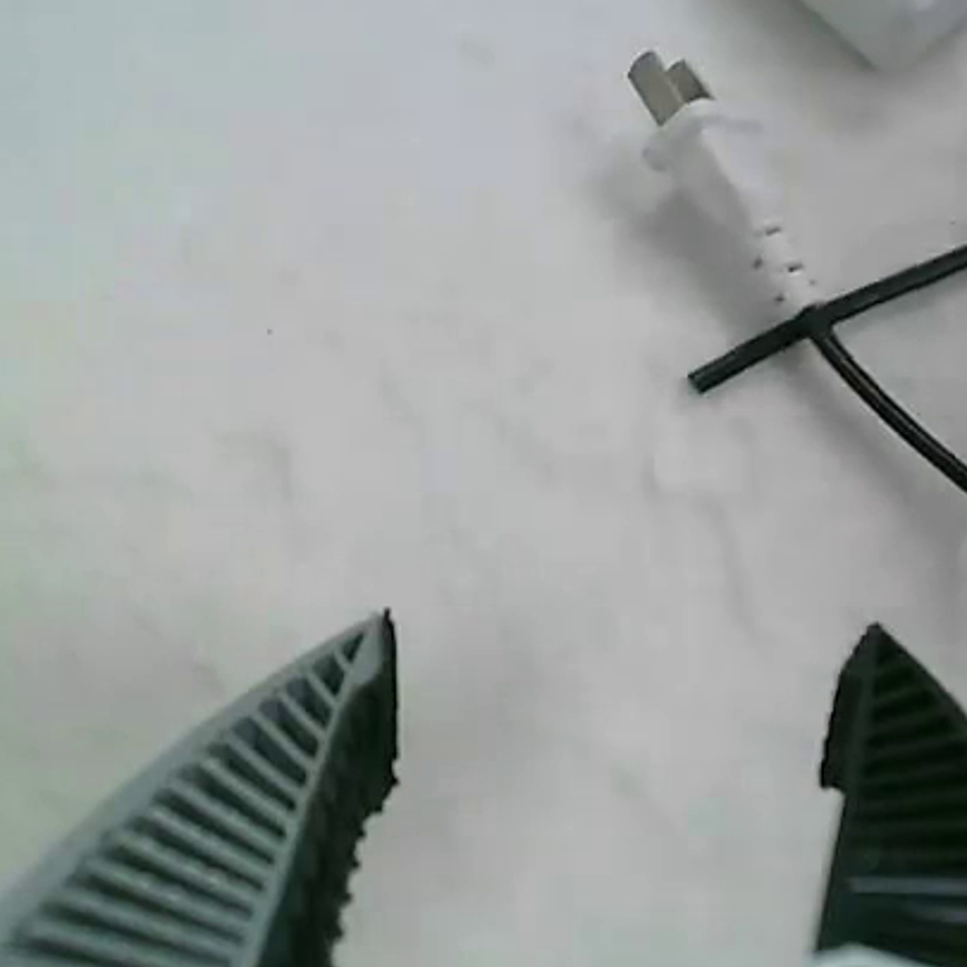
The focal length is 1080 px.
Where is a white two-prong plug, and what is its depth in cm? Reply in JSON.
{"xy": [705, 144], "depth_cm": 19.1}
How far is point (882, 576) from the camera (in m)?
0.178
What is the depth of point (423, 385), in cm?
20.4
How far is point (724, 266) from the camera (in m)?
0.198
